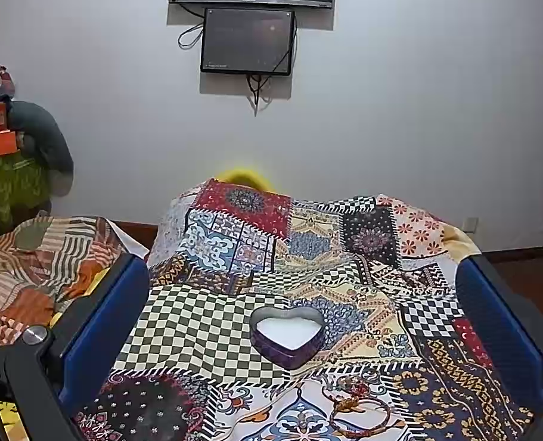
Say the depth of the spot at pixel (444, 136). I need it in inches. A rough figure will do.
Approx. 64 inches.

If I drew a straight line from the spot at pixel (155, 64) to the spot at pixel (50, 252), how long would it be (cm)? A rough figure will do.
Approx. 99 centimetres.

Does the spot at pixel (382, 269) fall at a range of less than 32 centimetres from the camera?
No.

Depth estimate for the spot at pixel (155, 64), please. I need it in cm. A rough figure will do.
Approx. 152 centimetres.

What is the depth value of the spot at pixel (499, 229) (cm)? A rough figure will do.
Approx. 184 centimetres.

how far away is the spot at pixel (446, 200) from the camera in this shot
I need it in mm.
Approx. 1763 millimetres.

